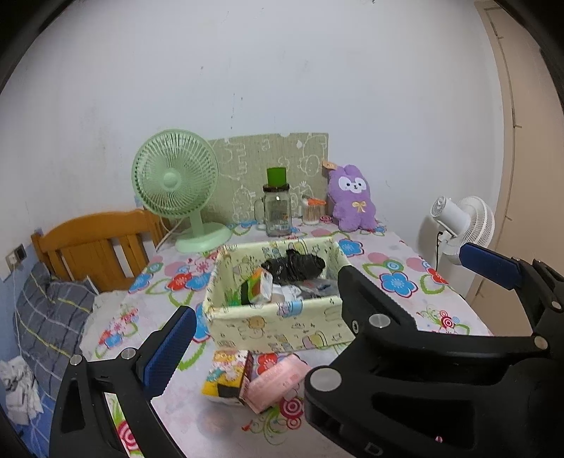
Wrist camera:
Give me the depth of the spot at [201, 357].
The spot at [201, 357] sits about 270 millimetres away.

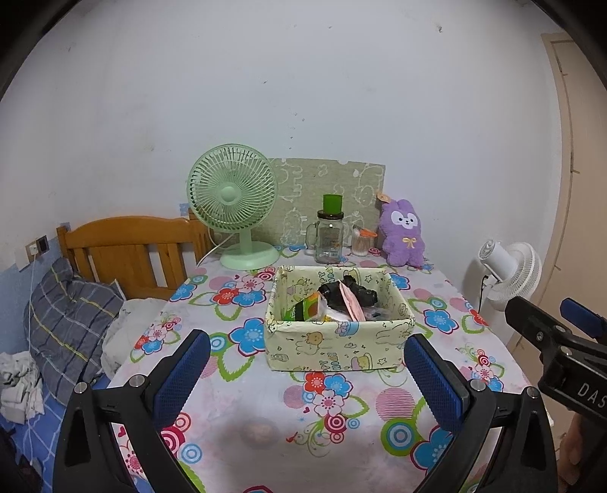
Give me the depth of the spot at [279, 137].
The spot at [279, 137] sits about 630 millimetres away.

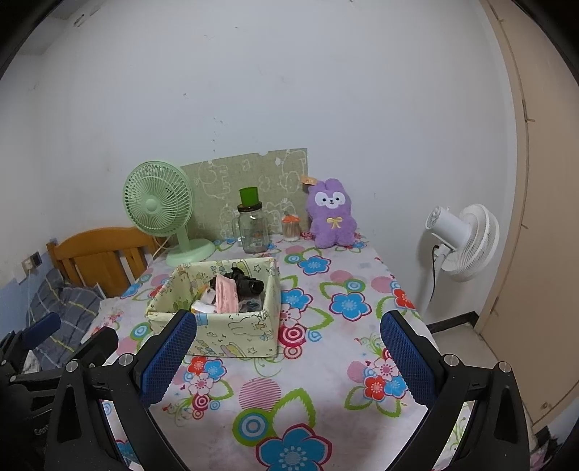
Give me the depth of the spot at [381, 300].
The spot at [381, 300] sits about 402 millimetres away.

